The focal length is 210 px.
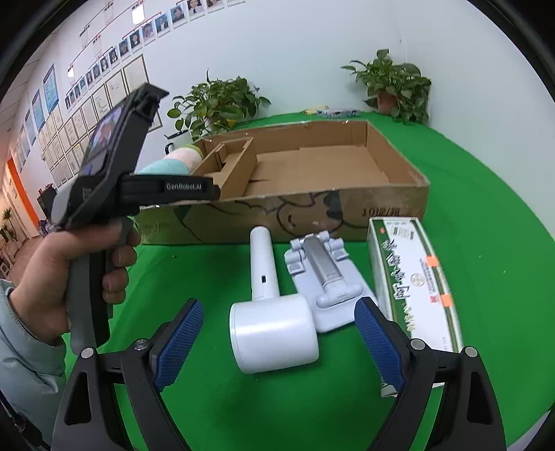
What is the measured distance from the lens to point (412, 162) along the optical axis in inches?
16.19

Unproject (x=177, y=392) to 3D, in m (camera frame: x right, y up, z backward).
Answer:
(-0.088, -0.138, -0.140)

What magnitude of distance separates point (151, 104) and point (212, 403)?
0.812 ft

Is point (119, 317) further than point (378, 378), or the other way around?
point (119, 317)

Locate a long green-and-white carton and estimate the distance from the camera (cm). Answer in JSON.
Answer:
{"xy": [413, 281], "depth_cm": 14.9}

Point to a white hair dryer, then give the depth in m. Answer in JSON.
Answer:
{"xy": [274, 326], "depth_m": 0.129}

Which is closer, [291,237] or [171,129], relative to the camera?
[291,237]

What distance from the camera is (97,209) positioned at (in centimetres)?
9.9

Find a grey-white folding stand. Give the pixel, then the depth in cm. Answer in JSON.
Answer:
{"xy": [326, 278], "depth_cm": 18.9}

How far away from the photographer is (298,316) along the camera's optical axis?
0.436 ft

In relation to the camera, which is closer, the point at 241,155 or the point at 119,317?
the point at 119,317

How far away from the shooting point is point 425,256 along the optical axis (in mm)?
163

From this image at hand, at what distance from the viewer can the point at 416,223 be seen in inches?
7.72

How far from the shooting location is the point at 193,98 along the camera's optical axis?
3.259 feet

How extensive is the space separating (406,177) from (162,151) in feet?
5.949

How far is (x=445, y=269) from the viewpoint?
19.1 centimetres

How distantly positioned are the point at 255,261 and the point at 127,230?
0.121 meters

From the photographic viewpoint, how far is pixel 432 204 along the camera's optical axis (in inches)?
11.14

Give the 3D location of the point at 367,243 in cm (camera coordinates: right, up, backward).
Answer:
(10.6, -0.4, -23.1)

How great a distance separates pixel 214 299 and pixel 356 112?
110.0 centimetres
